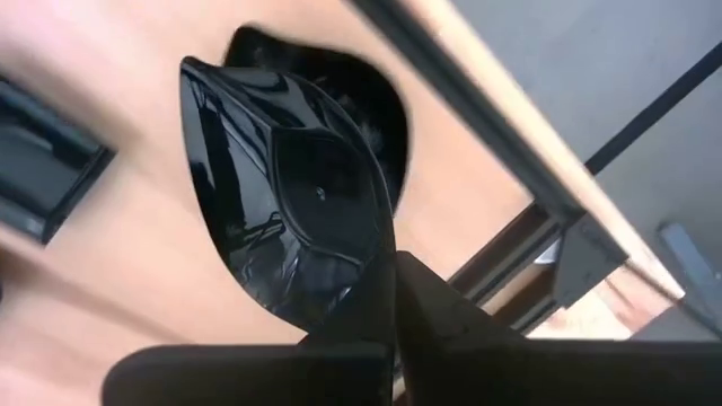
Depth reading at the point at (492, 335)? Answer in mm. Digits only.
60
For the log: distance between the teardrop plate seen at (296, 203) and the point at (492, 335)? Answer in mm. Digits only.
82
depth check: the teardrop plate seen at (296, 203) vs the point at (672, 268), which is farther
point at (672, 268)
